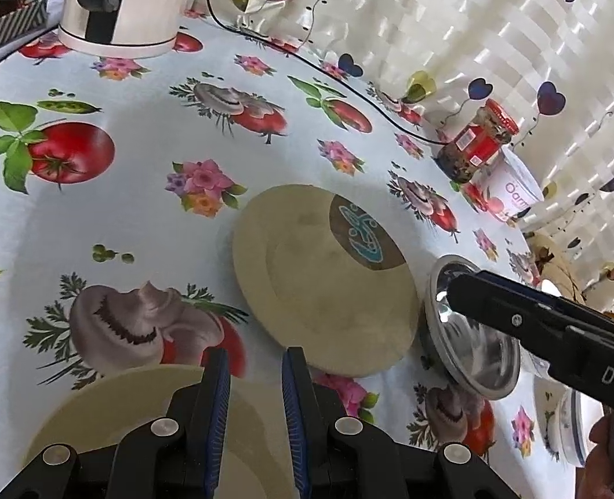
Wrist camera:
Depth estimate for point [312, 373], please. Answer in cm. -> 21.1 centimetres
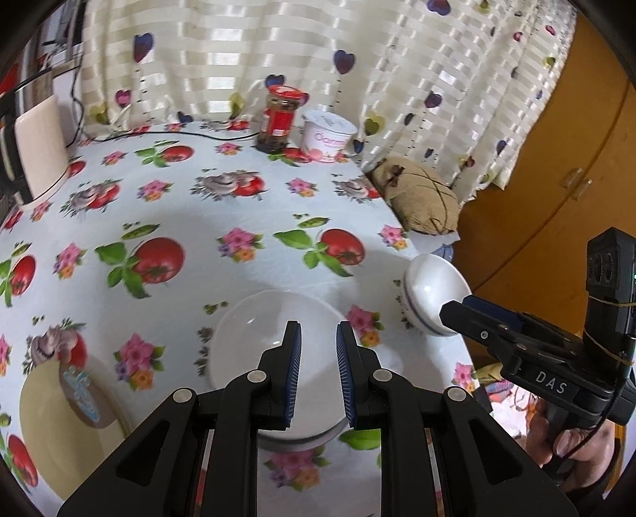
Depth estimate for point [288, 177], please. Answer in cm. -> 41.3 centimetres
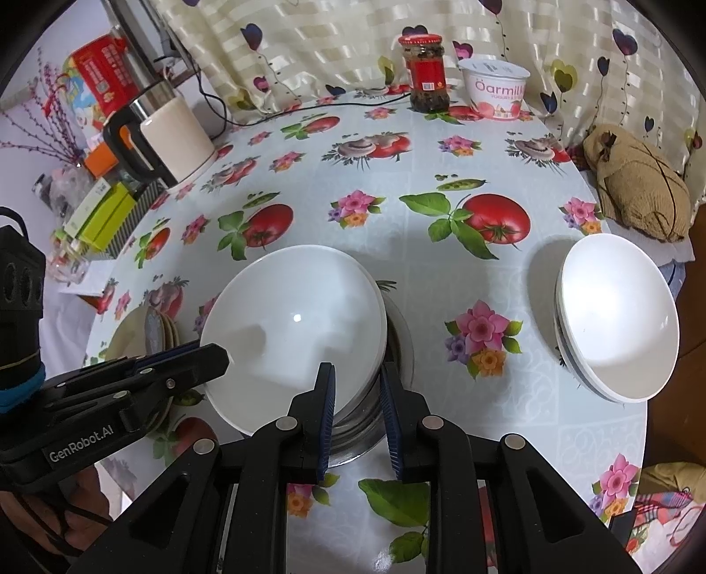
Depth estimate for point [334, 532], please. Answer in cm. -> 13.7 centimetres
